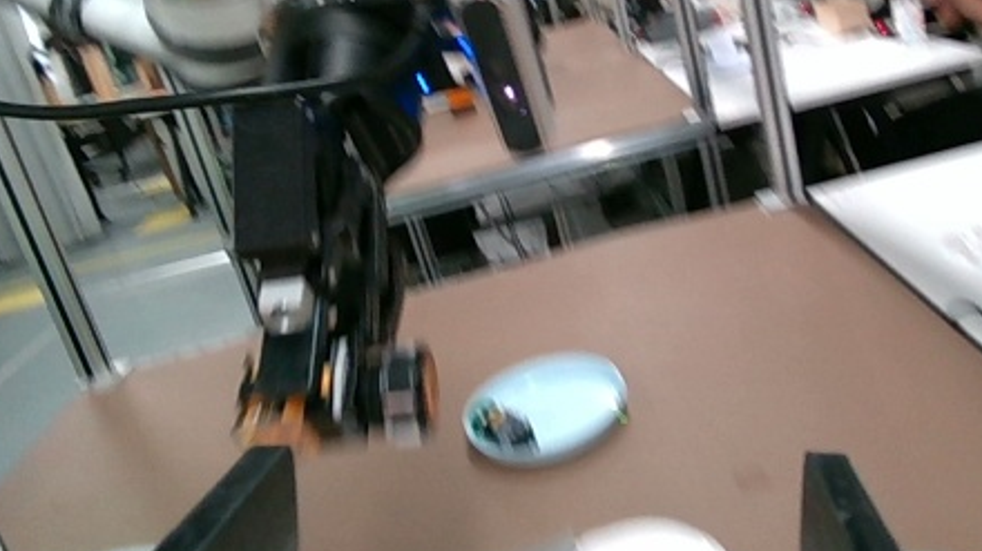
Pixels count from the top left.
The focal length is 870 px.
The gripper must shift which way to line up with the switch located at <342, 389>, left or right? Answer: left
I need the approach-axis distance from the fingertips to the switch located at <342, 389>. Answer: approx. 20.5 centimetres
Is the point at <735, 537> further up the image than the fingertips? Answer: no
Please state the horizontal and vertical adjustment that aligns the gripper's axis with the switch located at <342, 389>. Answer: 10.5 centimetres left and 6.6 centimetres down
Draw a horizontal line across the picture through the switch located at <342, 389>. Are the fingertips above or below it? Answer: below
